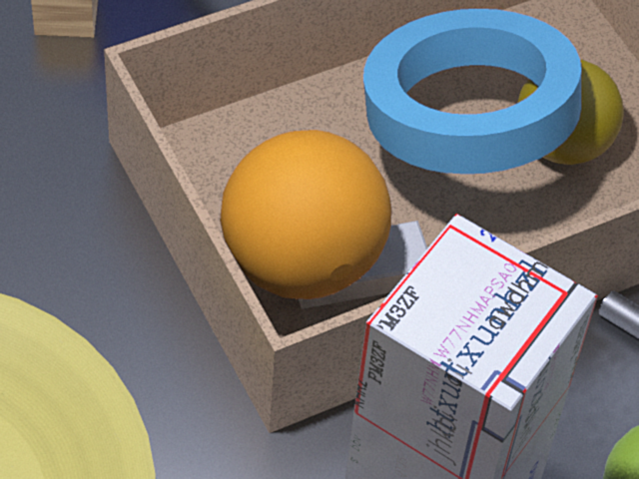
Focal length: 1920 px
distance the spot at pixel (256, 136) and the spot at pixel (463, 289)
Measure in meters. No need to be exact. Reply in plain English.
0.31 meters
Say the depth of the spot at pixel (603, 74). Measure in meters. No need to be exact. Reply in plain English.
The depth is 1.02 meters.
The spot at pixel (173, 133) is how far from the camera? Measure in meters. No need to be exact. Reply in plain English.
About 1.04 meters from the camera.
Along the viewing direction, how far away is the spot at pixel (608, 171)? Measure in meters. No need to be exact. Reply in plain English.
It's roughly 1.04 meters from the lens.
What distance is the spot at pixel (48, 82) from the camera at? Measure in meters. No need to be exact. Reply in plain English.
1.06 meters from the camera.
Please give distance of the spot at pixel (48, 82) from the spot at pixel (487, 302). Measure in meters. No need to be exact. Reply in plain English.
That's roughly 0.39 meters.
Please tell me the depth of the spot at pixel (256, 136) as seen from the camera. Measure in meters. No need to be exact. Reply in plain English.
Its depth is about 1.05 meters.
